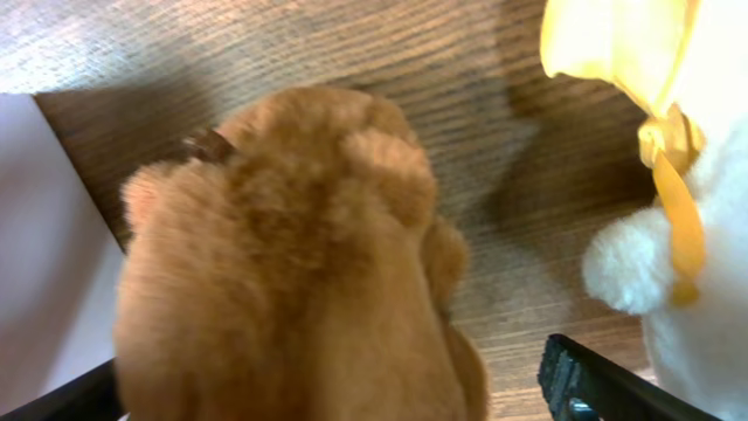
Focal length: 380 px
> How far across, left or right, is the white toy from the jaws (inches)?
Right: 2.5 in.
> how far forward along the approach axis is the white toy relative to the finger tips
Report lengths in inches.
About 0.6 in.
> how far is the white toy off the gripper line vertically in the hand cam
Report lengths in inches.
Up: 2.7 in.
